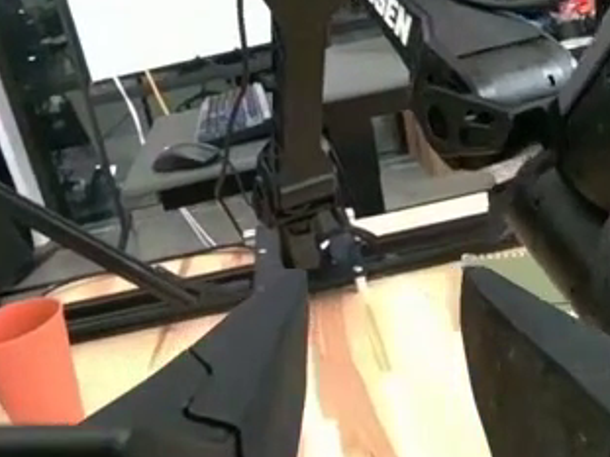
What depth would a depth sensor at the camera report for pixel <93, 40>?
(A) 794cm
(B) 491cm
(C) 1285cm
(D) 303cm
D

What distance is there between pixel <93, 40> and pixel <310, 150>?
(A) 725cm
(B) 273cm
(C) 445cm
(D) 168cm
B

Looking at this photo, what's the depth of pixel <55, 142>?
(A) 352cm
(B) 716cm
A

Camera-wise, pixel <310, 150> or pixel <475, 328>, which is closer?
(A) pixel <310, 150>
(B) pixel <475, 328>
B

Does pixel <430, 216> appear deeper in the image than pixel <540, 414>?
(A) Yes
(B) No
A

How far from the camera would you say pixel <450, 222> is?
(A) 79cm
(B) 38cm
A

